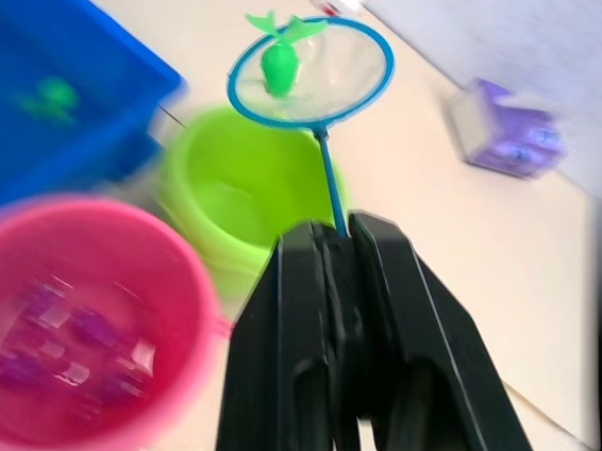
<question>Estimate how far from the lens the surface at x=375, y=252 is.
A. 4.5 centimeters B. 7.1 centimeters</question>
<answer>B</answer>
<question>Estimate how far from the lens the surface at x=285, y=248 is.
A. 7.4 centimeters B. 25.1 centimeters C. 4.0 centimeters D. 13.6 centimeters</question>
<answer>A</answer>
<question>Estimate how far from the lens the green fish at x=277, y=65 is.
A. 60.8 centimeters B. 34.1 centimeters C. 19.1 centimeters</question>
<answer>C</answer>
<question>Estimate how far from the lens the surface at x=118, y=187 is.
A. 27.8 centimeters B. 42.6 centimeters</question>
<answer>A</answer>
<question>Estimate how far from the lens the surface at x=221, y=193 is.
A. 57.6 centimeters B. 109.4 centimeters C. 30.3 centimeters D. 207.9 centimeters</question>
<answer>C</answer>
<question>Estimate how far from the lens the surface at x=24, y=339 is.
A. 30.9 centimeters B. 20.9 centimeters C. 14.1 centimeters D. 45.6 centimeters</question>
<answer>B</answer>
